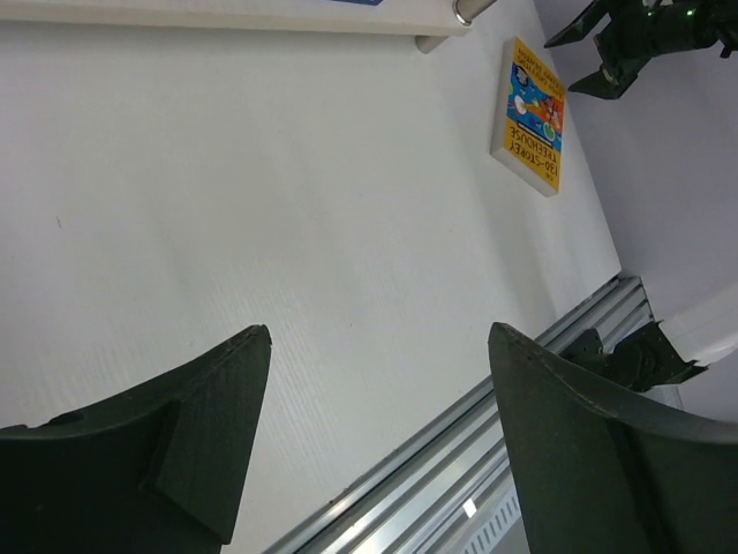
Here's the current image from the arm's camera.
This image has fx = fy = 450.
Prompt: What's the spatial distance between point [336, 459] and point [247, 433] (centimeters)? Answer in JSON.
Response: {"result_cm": 28.7}

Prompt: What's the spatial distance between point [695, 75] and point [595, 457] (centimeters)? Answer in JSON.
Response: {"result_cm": 79.1}

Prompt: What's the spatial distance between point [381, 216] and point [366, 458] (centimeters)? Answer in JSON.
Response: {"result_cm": 23.3}

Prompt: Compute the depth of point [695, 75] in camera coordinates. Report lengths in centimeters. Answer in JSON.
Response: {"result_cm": 65.1}

